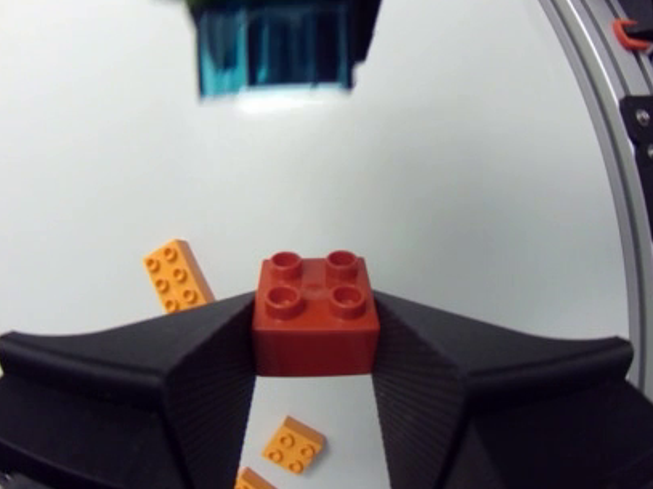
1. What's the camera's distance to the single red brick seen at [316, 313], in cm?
~9 cm
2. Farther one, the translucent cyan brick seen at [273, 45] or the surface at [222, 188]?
The surface at [222, 188]
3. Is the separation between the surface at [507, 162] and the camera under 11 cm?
No
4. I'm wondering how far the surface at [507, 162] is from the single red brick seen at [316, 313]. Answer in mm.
~214 mm
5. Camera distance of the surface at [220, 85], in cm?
~6 cm
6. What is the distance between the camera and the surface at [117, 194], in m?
~0.26 m
